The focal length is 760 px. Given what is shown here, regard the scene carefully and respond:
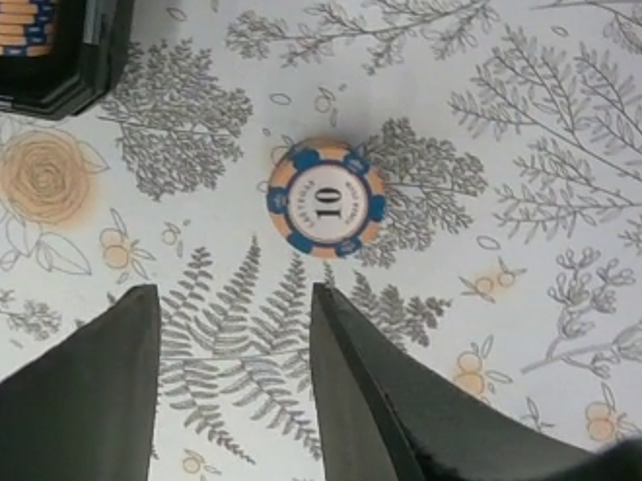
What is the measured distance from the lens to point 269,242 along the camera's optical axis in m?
0.311

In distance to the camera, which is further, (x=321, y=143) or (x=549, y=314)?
(x=549, y=314)

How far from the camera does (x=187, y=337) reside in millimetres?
322

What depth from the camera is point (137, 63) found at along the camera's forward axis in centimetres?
29.2

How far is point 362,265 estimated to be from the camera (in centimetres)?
31.3

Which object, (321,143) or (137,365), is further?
(321,143)

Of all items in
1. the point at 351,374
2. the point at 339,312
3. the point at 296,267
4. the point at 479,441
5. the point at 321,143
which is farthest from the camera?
the point at 296,267

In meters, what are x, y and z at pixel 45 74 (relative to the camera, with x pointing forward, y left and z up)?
(0.251, 0.094, 0.056)

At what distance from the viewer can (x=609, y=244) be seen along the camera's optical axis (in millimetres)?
310

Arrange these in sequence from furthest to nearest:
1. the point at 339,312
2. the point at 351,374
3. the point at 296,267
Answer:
the point at 296,267 > the point at 339,312 > the point at 351,374

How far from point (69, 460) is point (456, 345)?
264 mm

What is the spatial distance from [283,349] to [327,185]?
3.38 inches

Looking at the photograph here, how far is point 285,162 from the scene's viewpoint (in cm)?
27.3

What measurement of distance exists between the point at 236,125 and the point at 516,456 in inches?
9.48

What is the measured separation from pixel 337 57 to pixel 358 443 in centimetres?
22.2

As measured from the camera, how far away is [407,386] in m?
0.096

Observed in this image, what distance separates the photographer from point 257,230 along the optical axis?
310 millimetres

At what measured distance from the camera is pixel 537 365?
324 millimetres

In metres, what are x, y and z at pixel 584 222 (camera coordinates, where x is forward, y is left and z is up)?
(0.308, -0.102, 0.007)

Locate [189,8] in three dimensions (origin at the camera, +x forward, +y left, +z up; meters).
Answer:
(0.286, 0.051, 0.089)

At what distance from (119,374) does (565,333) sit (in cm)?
25.5

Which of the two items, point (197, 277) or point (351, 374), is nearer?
point (351, 374)
